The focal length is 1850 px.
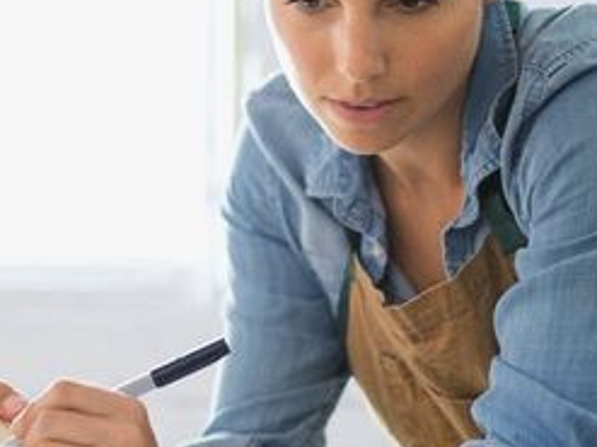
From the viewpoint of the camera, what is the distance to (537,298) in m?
1.01

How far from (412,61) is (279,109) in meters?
0.22

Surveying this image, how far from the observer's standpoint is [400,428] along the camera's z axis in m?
1.29

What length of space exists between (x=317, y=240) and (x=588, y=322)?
299 millimetres

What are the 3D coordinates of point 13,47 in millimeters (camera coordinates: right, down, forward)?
(-453, -280, 2957)

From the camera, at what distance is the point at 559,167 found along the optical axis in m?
1.04

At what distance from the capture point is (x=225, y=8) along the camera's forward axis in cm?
301

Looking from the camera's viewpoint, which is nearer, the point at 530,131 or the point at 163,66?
the point at 530,131

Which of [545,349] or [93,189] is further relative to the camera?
[93,189]

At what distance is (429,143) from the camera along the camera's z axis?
1182 millimetres

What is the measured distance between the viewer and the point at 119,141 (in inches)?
118

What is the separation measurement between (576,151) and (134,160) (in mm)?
2023

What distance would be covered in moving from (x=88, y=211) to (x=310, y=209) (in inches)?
70.2

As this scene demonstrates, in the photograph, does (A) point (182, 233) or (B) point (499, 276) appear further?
(A) point (182, 233)

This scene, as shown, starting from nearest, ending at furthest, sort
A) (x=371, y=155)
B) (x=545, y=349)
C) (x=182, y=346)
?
(x=545, y=349) < (x=371, y=155) < (x=182, y=346)

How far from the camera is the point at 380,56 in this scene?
42.1 inches

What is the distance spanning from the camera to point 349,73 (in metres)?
1.07

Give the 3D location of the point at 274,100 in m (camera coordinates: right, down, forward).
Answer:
(-0.02, -0.09, 1.29)

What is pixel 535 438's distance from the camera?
97cm

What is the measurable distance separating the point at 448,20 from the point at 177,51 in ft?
6.49

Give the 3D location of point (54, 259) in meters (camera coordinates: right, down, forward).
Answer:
(-0.39, 0.06, 2.94)

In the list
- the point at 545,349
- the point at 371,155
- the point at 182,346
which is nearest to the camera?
the point at 545,349

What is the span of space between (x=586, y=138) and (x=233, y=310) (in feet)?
1.32
